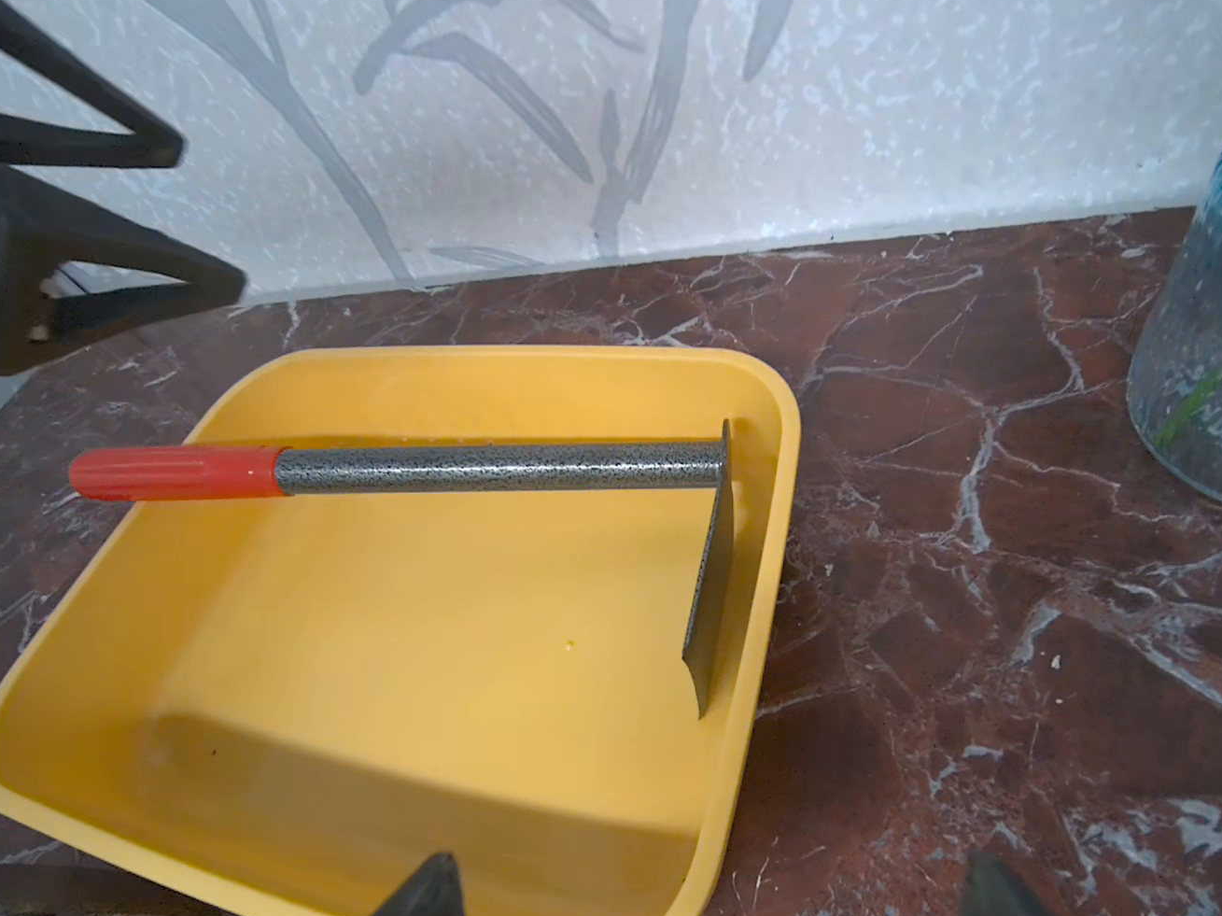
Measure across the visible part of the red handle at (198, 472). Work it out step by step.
Actual span ~ 11.0 cm
Edge pixels: (69, 475), (274, 471)
Span in pixels = sqrt((274 - 69)**2 + (475 - 471)**2) = 205 px
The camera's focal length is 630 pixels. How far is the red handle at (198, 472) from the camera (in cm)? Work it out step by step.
Distance from the camera = focal length * actual span / span in pixels = 630 * 11.0 / 205 = 33.8 cm
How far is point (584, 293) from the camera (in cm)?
47.1
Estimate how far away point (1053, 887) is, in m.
0.227
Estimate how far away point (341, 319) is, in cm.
52.8
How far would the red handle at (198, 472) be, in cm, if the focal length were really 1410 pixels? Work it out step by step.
Distance from the camera = focal length * actual span / span in pixels = 1410 * 11.0 / 205 = 75.7 cm
